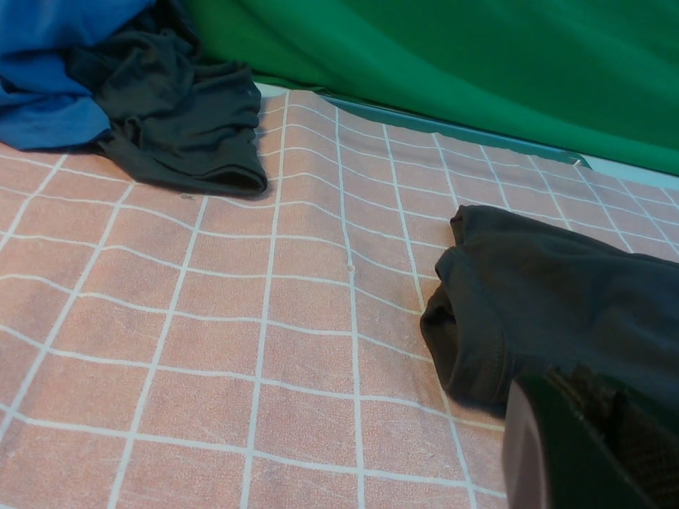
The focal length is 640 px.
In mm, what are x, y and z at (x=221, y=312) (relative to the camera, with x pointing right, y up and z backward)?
(-62, -30, -335)

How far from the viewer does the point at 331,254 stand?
39.8 centimetres

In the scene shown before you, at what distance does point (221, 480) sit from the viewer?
0.252 metres

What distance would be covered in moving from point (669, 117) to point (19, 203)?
0.608m

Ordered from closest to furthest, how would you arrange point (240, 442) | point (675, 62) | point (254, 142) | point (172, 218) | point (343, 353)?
point (240, 442) → point (343, 353) → point (172, 218) → point (254, 142) → point (675, 62)

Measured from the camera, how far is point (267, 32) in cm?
60.0

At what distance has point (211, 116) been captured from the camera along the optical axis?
500 mm

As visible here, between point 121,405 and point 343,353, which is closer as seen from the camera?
point 121,405

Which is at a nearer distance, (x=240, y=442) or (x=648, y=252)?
(x=240, y=442)

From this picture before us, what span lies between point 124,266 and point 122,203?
0.063m

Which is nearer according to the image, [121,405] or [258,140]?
[121,405]

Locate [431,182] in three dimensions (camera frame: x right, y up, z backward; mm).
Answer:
(75, 60, -529)

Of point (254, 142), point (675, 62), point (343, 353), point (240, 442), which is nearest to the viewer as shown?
point (240, 442)

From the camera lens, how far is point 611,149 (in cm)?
67.4

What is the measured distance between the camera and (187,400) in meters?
0.280

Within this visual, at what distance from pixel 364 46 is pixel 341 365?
0.381m

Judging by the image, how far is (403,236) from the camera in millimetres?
446

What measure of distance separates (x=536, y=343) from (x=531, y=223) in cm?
14.4

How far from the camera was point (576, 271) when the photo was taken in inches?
14.83

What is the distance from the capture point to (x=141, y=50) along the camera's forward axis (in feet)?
1.581

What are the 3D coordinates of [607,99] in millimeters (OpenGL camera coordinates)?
(266, 154, -649)

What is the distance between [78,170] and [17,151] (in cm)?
4.2

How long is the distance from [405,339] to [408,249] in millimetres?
95
